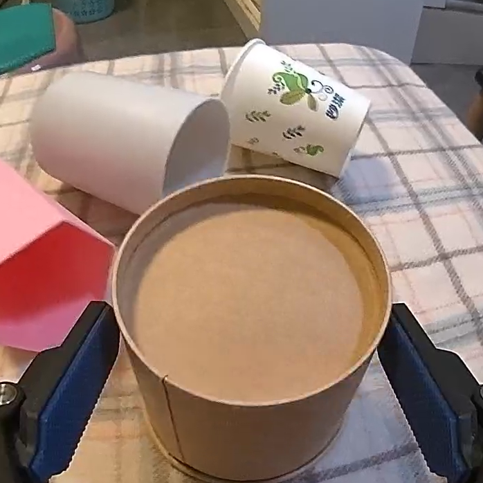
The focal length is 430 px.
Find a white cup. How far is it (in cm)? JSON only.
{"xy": [131, 150], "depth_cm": 19.4}
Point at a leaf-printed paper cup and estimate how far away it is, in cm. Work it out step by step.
Location: (297, 117)
Opposite edges: (224, 82), (356, 142)
Size in pixels = sqrt((356 - 224)**2 + (142 - 82)**2) = 145 px
Real size ~ 8.2 cm
Depth = focal length * real size / size in pixels = 430 * 8.2 / 145 = 24.3 cm
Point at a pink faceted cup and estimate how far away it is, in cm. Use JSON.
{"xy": [19, 256], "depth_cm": 14.4}
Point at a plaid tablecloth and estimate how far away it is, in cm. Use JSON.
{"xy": [457, 237], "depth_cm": 23.2}
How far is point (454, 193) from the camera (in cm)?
26.0
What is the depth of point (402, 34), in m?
1.443
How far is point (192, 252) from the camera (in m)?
0.120
